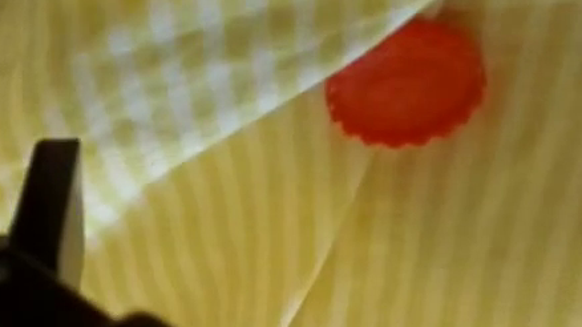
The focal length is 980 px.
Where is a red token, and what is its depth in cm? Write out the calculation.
Location: (405, 93)
Edges: (349, 133), (475, 45)
Apparent span = sqrt((475 - 349)^2 + (133 - 45)^2) = 154 px
Real span: about 3.2 cm
Depth = focal length * real span / apparent span = 980 * 3.2 / 154 = 20.4 cm
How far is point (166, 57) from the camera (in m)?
0.173
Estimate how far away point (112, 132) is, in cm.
18.9
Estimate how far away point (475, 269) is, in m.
0.221
